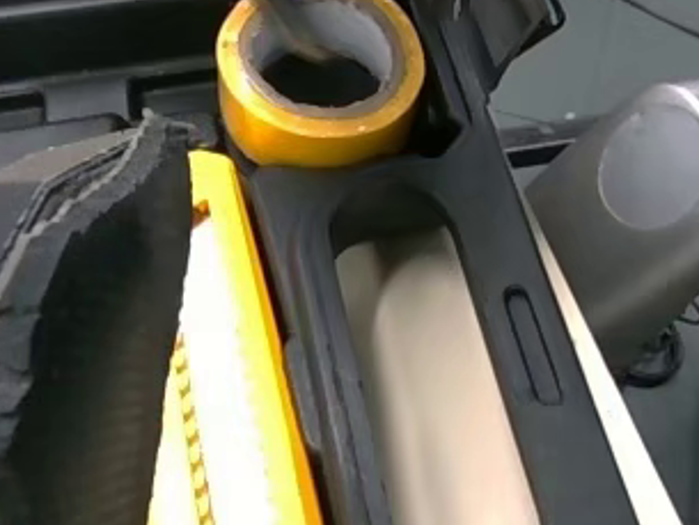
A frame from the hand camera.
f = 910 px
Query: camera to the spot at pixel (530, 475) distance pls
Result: 17.5 cm
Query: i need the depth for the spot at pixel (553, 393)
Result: 18.3 cm
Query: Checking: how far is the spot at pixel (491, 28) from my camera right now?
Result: 22.5 cm
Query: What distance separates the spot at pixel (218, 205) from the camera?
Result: 20.8 cm
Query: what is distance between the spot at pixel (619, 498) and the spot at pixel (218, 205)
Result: 10.7 cm
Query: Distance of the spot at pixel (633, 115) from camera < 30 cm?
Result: no
